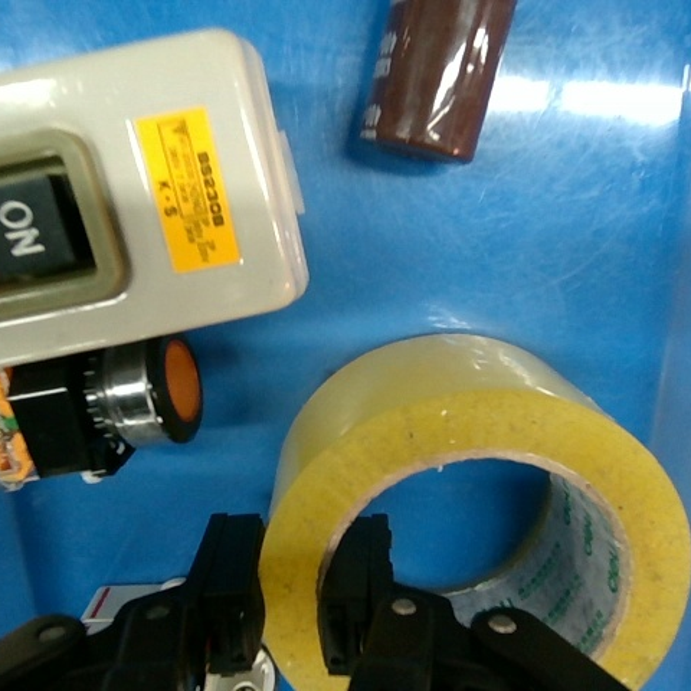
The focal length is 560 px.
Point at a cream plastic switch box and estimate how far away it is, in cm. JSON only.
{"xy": [98, 200], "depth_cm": 10.8}
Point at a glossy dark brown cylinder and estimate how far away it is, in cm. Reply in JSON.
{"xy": [439, 53], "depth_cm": 12.7}
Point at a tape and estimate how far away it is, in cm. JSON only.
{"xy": [431, 402], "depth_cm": 11.6}
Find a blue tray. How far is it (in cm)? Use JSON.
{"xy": [609, 238], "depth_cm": 16.4}
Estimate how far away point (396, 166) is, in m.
0.158
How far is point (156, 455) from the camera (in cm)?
18.2
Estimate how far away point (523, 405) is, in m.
0.115
